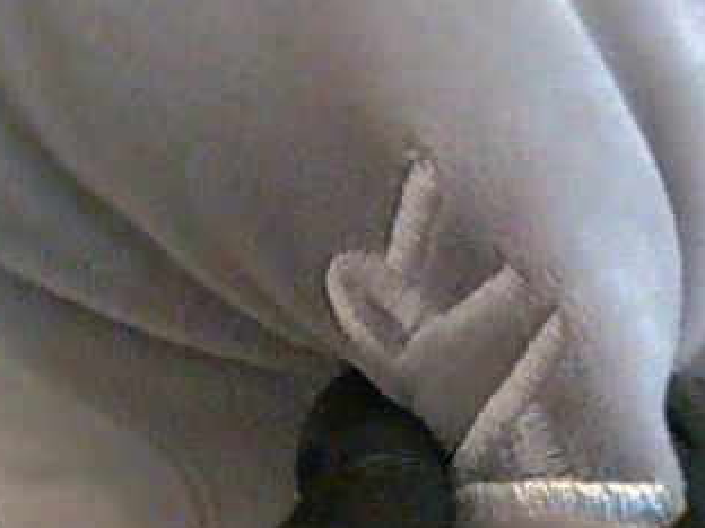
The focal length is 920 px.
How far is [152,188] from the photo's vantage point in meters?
0.081

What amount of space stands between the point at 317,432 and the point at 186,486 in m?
0.054

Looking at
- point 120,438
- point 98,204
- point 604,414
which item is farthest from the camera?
point 120,438

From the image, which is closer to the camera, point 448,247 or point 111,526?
point 448,247

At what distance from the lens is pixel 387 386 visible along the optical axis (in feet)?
0.231

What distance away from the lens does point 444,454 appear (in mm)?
68

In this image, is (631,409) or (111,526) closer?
(631,409)

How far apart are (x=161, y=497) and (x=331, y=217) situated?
0.064m

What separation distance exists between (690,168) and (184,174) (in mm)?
42

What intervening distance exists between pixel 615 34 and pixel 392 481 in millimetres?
41

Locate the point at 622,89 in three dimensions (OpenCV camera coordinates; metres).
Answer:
(0.022, -0.014, 0.075)

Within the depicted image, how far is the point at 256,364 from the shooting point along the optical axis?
0.101m

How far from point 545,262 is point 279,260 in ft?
0.078

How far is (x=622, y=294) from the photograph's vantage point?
6.4 centimetres

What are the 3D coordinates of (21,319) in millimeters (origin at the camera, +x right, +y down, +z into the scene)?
(-36, 6, 105)

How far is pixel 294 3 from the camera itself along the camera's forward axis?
69mm

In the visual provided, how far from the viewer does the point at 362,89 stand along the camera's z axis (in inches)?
2.67

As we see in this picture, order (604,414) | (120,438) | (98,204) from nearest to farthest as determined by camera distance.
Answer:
(604,414) → (98,204) → (120,438)

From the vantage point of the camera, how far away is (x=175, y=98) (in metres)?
0.075

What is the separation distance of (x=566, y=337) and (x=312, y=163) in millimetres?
23

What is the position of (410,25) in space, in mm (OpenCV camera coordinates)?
(4, -17, 67)

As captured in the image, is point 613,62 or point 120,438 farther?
point 120,438

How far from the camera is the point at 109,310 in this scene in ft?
0.311
